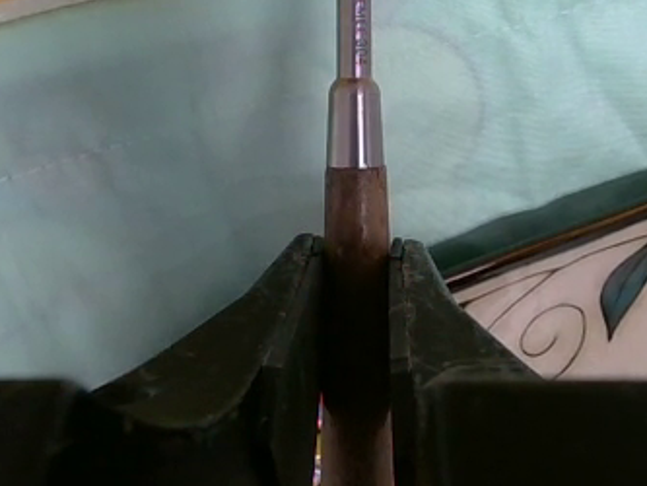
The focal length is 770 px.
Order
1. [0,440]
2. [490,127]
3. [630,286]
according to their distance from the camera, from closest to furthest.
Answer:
[0,440], [490,127], [630,286]

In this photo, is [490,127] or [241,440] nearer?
[241,440]

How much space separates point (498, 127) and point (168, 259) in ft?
0.281

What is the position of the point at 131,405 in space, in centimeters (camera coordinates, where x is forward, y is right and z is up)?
(7.3, -1.7, -1.5)

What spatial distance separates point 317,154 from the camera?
17.6cm

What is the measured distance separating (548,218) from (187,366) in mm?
143

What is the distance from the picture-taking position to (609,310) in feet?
0.725

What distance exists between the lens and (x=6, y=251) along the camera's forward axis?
0.557 feet

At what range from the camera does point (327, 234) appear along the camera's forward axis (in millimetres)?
134

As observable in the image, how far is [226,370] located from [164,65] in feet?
0.288

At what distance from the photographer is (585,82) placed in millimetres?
186

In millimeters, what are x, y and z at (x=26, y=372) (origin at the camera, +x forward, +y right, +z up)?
(188, -69, -30)

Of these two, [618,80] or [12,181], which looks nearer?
[12,181]

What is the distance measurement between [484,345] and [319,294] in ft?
0.137

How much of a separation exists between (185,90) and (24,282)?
57mm

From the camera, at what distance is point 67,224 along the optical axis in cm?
17.0

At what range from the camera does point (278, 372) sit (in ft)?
0.287

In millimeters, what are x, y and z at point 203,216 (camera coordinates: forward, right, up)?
(177, -27, 6)

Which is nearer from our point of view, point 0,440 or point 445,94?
point 0,440

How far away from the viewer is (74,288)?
0.586 ft

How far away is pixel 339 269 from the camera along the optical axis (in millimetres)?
132

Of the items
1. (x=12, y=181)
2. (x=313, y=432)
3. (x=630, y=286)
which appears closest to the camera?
(x=313, y=432)
